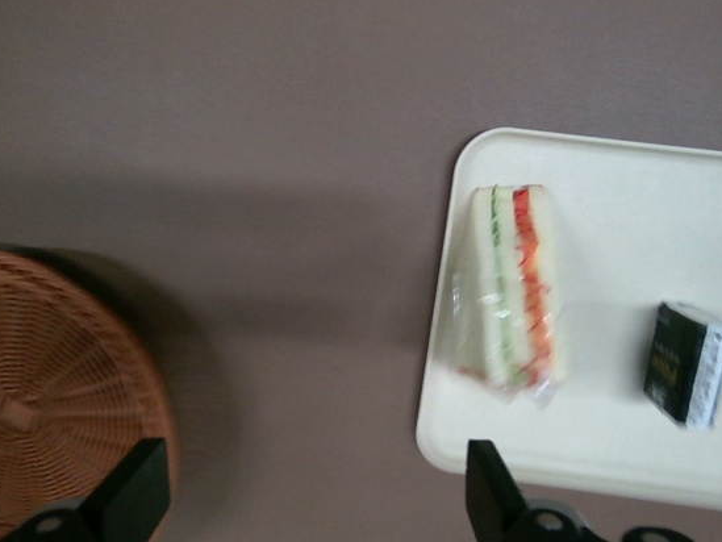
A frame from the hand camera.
1. Tell me the distance between point [254, 163] and point [179, 67].
1) 88 millimetres
2) 125 millimetres
1)
2. Is point [179, 67] less than 200 millimetres out from the lens?
1) No
2) Yes
1)
3. What's the range from the camera to point [666, 411]?
1) 357 millimetres
2) 104 millimetres
3) 192 millimetres
1)
4. Is point [382, 479] farther from the camera than point [289, 76]?
1) Yes
2) No
1)
5. what depth is point [326, 99] at
1) 1759 millimetres
2) 811 millimetres
3) 374 millimetres
4) 173 millimetres
3)
6. At what distance from the camera does point [688, 98] appear?
1) 1157 millimetres
2) 197 millimetres
3) 356 millimetres
4) 641 millimetres
3)
7. what's the real distance point [688, 98] to point [382, 479]
1) 216 millimetres
2) 374 millimetres
3) 649 millimetres
2)
